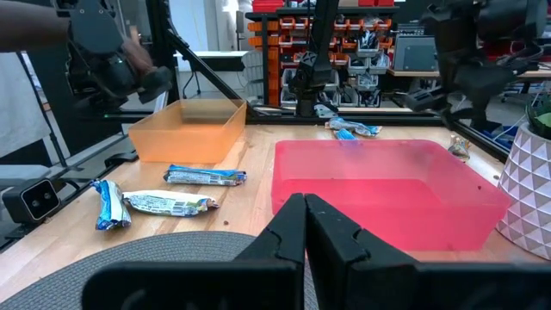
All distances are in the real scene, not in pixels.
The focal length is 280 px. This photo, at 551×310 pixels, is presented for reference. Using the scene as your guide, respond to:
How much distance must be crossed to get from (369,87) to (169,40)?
5.987 feet

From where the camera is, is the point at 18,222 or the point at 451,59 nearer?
the point at 18,222

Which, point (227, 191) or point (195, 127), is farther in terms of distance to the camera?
point (195, 127)

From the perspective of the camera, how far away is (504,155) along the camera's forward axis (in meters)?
0.524

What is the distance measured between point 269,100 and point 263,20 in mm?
709

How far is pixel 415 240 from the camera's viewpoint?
305 millimetres

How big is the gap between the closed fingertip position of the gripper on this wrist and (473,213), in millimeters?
259

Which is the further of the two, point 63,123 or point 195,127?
point 63,123

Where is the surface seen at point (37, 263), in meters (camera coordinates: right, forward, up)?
(-0.263, 0.302, -0.117)

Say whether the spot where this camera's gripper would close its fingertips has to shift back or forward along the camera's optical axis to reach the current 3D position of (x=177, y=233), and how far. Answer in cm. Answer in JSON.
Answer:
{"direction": "forward", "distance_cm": 23.0}

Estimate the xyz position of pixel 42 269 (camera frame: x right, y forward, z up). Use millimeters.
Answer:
(-251, 295, -120)

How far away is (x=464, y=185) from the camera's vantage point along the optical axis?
1.178 ft

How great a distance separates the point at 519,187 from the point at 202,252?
362 millimetres

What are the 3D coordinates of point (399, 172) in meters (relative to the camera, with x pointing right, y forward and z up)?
(0.202, 0.461, -0.026)

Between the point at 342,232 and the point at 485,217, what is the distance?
0.294m

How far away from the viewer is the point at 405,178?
1.523 ft

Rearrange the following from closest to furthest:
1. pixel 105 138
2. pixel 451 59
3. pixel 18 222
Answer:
pixel 18 222
pixel 451 59
pixel 105 138

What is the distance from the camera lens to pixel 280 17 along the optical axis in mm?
2349

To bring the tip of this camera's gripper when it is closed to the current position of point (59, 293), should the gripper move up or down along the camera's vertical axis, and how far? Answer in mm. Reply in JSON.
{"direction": "down", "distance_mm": 112}

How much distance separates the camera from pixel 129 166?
0.526m

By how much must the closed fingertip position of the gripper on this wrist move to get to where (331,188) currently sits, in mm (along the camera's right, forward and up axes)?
(76, 335, -32)

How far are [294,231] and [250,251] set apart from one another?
0.015 metres

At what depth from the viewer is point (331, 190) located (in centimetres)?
43.6

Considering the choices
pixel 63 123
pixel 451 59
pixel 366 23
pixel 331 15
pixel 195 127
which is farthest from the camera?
pixel 63 123

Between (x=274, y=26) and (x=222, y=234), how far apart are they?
245.1cm

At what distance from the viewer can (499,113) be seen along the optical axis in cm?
333.0

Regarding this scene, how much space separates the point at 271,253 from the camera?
0.201 feet
